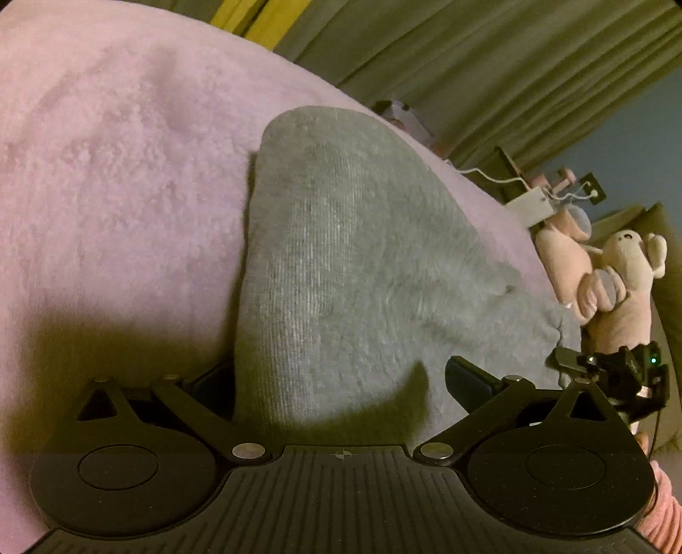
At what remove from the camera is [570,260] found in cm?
57.5

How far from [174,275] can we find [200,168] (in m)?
0.068

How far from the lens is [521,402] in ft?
0.253

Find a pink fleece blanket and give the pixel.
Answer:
(107,192)

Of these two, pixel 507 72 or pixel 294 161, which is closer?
pixel 294 161

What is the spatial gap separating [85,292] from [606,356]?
0.357 metres

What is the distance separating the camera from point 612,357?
20.1 centimetres

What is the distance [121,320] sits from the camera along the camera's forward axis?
9.7cm

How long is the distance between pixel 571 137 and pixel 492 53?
0.676 metres

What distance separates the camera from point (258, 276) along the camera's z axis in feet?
0.360

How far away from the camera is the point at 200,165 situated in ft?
0.502

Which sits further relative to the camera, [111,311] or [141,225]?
[141,225]

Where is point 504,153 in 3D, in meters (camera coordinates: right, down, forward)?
(0.696, -0.560, 1.169)

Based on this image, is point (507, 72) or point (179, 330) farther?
point (507, 72)

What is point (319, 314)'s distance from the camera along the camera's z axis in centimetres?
10.7

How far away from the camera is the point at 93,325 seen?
89 mm

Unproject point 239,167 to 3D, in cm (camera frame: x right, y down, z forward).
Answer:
(-6.1, -6.8, 17.1)

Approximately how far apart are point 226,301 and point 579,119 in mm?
1668
